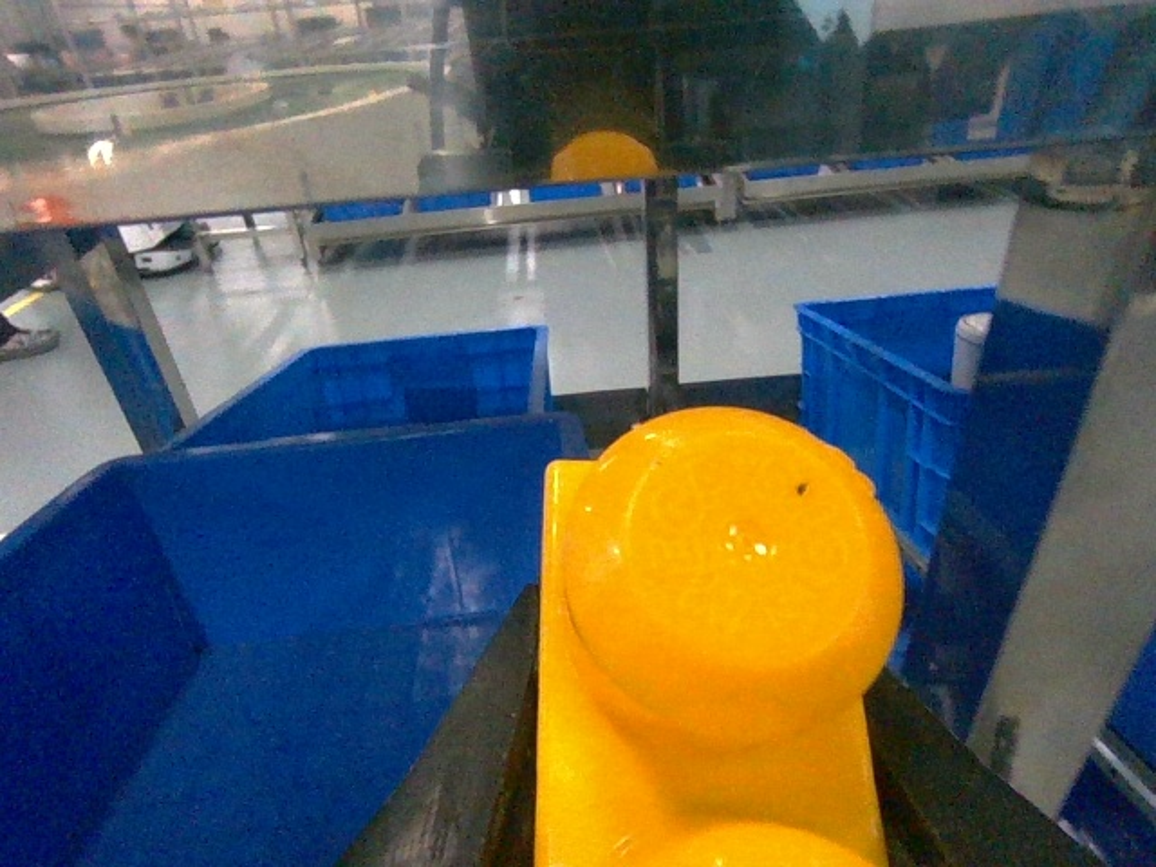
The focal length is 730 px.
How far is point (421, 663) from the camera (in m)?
0.551
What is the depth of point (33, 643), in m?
0.431
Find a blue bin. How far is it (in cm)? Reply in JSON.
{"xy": [447, 378], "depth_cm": 99.7}
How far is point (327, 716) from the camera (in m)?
0.513
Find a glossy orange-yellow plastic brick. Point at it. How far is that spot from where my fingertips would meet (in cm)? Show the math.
Where the fingertips would meet: pixel (655, 613), depth ≈ 10.0 cm
Glossy orange-yellow plastic brick: pixel (725, 582), depth ≈ 6.1 cm
Ahead = object depth − fingertip depth = 6.1 − 10.0 = -3.9 cm
Right of the fingertips ≈ 0.2 cm
Down from the fingertips ≈ -1.1 cm
Straight-line distance = √(ahead² + right² + down²) = √((-3.9)² + 0.2² + (-1.1)²) = 4.1 cm
